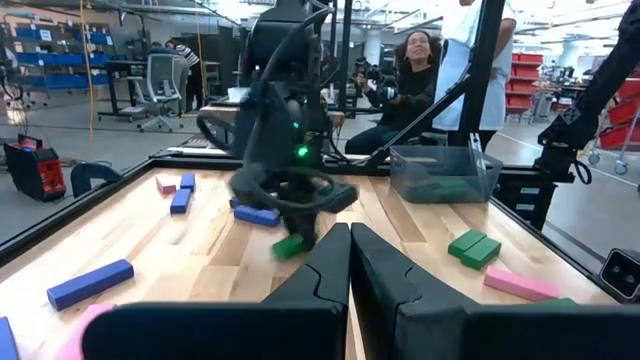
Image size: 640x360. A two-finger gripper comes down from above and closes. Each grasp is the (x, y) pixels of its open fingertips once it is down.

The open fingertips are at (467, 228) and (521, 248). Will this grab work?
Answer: No

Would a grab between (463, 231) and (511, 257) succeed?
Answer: Yes

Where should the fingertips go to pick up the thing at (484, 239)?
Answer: [[444, 244], [507, 254]]

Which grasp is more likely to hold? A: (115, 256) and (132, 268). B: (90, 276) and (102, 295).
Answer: B

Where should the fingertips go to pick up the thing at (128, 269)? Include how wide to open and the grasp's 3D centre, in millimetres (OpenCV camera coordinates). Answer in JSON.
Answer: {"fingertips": [[42, 308], [137, 269]], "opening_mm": 90, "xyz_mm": [-249, 114, 352]}

